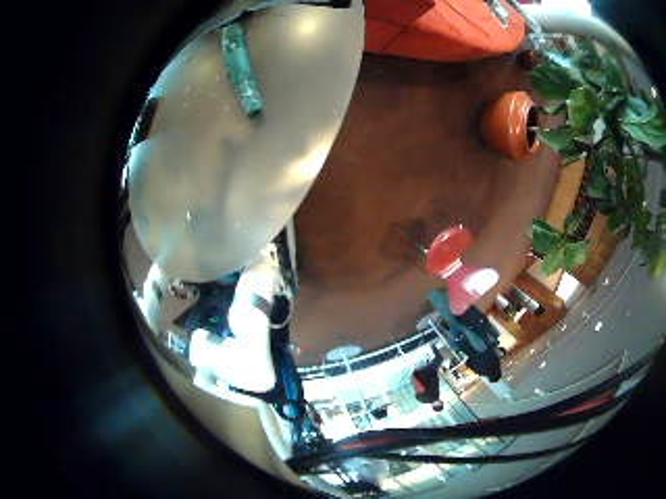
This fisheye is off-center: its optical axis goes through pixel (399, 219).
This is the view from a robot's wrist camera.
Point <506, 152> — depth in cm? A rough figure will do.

114 centimeters

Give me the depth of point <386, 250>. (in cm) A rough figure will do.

144 centimeters

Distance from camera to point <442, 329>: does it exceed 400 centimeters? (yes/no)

No

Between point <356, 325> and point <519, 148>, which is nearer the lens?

Point <519, 148>

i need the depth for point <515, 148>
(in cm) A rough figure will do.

104 centimeters

